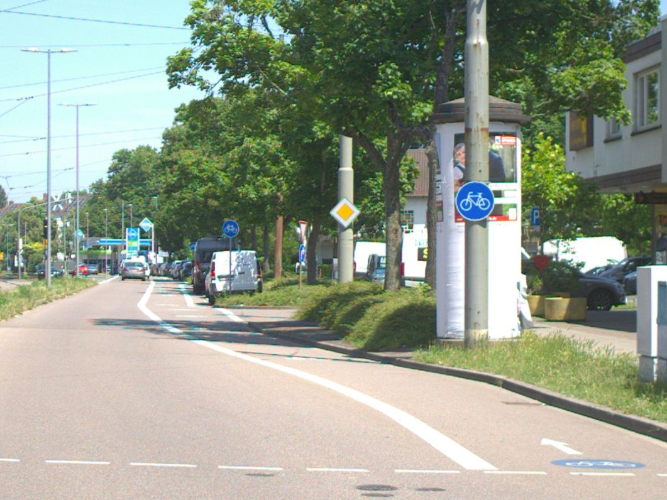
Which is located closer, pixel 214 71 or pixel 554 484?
pixel 554 484

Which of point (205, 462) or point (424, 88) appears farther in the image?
point (424, 88)

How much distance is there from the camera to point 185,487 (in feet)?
50.0

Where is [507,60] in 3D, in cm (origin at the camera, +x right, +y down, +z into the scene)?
(328, -356, 4106)

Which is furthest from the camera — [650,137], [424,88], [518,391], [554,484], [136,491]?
[650,137]

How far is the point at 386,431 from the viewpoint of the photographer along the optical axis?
2025 centimetres

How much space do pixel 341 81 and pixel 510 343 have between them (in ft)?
28.1

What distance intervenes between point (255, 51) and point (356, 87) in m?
7.27

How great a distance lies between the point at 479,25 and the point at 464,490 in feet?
85.7

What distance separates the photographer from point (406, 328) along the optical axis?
37.6 m

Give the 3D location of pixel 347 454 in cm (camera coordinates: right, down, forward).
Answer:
(11, 170, 1806)

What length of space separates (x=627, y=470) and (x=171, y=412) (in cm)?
636

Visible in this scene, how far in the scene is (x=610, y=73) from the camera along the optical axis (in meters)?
44.8

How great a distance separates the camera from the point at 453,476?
54.0 feet

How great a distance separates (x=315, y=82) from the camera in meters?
44.7

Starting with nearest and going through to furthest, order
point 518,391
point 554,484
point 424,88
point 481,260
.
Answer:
1. point 554,484
2. point 518,391
3. point 481,260
4. point 424,88

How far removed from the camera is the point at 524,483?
16.0 m

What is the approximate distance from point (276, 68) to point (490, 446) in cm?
2802

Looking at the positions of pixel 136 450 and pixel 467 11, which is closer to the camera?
pixel 136 450

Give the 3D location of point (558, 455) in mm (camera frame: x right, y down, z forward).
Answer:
(1911, 1735, 18405)

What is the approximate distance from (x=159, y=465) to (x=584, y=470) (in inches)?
133

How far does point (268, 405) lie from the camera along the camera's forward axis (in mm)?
23659

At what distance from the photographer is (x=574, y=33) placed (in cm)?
4585
